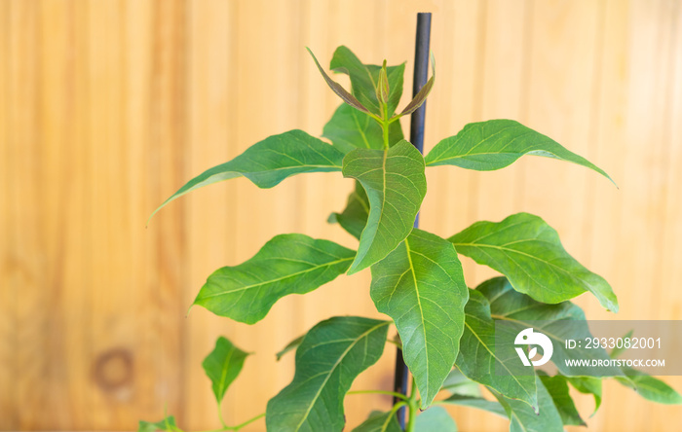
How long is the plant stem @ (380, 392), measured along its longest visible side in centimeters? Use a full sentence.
Taking its longest dimension, the plant stem @ (380, 392) measures about 5.0 centimeters.
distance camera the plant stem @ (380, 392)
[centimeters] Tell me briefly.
The plant stem @ (380, 392) sits 62.9 centimeters from the camera.
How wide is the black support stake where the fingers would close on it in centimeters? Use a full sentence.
The span of the black support stake from edge to edge is 1.2 centimeters.
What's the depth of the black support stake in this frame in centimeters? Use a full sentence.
The distance from the camera to the black support stake comes out to 62.1 centimeters.
